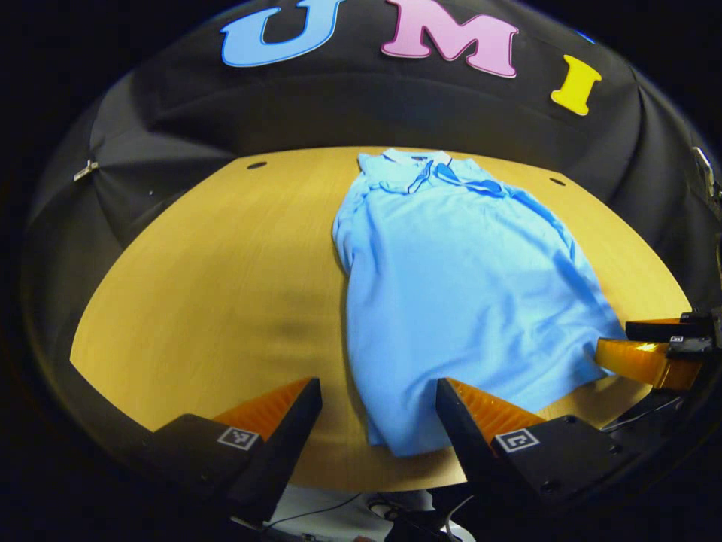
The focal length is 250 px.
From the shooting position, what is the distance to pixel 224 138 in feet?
1.665

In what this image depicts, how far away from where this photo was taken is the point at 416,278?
0.221 m

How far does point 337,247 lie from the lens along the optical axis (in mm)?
254

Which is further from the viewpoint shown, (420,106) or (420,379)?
(420,106)

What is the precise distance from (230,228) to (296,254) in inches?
5.21

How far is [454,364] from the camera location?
0.152 m

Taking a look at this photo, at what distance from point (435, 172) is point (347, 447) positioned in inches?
18.83

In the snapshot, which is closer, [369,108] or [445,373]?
[445,373]

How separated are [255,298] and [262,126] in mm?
585

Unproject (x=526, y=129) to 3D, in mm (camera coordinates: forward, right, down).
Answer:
(457, 466, -478)

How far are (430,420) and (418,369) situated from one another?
0.142 ft

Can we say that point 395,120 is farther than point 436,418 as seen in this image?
Yes

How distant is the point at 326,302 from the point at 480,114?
0.658 metres

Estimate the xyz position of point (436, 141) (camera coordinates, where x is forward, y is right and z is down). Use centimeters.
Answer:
(55.8, 20.2, -41.1)

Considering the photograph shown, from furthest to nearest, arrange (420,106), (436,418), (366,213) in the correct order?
(420,106)
(366,213)
(436,418)

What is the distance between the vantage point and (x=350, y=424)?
12.6 centimetres

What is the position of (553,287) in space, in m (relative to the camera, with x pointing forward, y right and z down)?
(0.202, 0.209, 0.019)

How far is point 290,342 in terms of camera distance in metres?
0.173

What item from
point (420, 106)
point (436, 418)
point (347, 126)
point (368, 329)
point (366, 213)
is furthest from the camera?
point (347, 126)

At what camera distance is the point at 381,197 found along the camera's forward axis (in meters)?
0.341

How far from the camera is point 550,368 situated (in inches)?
5.27

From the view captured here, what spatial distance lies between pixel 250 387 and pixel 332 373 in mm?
64

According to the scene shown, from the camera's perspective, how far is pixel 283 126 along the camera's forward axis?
51.8cm
